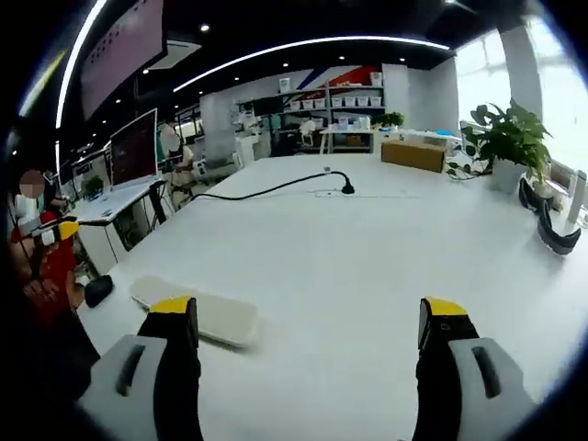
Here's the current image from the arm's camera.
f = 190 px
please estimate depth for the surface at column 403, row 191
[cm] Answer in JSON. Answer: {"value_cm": 50.6}
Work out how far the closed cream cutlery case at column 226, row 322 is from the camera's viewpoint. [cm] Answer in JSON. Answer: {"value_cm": 20.4}
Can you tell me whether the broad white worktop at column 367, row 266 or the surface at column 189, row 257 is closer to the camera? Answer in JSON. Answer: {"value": "broad white worktop at column 367, row 266"}
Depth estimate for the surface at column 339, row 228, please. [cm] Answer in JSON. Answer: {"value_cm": 37.7}
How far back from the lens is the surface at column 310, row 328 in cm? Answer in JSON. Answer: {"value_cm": 19.4}
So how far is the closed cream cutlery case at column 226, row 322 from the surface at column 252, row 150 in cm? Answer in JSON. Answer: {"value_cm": 396.2}
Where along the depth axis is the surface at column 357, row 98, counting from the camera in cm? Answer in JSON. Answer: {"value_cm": 467.2}
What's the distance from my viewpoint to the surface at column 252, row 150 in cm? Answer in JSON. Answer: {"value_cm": 374.7}
